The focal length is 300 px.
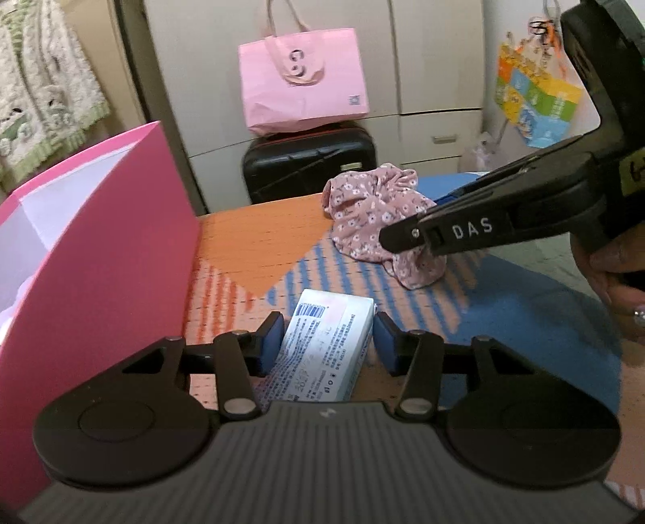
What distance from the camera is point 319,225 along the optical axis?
0.820 feet

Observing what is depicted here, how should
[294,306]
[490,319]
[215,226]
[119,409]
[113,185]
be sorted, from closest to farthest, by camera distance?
[119,409], [113,185], [490,319], [294,306], [215,226]

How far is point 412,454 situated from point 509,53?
0.882 meters

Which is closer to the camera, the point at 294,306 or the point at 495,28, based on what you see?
the point at 294,306

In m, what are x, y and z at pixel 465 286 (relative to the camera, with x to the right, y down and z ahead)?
(0.091, 0.024, 0.181)

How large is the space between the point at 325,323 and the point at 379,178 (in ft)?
0.398

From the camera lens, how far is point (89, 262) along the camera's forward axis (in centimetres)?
9.6

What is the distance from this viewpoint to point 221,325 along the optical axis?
182 millimetres

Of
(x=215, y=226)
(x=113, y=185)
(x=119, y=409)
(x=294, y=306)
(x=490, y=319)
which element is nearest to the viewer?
(x=119, y=409)

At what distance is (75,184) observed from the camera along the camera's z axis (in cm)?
19.6

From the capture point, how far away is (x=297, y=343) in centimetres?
13.7

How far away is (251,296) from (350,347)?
0.302 ft

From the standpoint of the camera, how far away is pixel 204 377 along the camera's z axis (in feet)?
0.498

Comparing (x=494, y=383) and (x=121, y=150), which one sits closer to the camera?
(x=494, y=383)

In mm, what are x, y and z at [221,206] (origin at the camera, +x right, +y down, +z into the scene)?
(-358, -149, 995)

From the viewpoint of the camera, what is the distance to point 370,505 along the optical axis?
0.112 feet

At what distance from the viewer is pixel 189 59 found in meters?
0.664

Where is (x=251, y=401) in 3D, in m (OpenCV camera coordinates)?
(-0.017, 0.036, 0.063)

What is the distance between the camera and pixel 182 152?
88.4 centimetres

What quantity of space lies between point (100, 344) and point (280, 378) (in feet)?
0.263

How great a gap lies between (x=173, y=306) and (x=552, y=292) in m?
0.252
